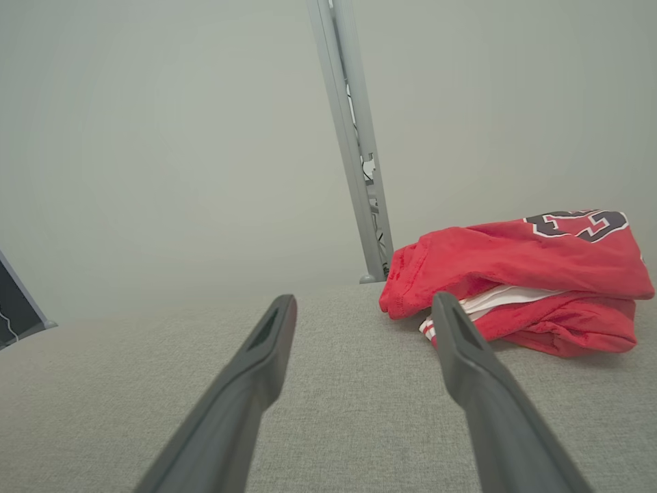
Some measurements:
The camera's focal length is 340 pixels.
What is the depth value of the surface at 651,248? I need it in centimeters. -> 63.9 cm from the camera.
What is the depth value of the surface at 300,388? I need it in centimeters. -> Around 29.6 cm.
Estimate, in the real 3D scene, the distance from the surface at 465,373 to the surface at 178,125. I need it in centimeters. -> roughly 78.1 cm
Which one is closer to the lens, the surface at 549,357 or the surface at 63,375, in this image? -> Going with the surface at 549,357.
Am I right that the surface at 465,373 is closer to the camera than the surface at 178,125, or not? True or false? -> True
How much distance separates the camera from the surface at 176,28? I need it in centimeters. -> Maybe 65.0 cm.
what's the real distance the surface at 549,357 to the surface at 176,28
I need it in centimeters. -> Straight line: 78.8 cm.
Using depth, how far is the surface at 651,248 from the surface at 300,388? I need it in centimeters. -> Around 78.9 cm.
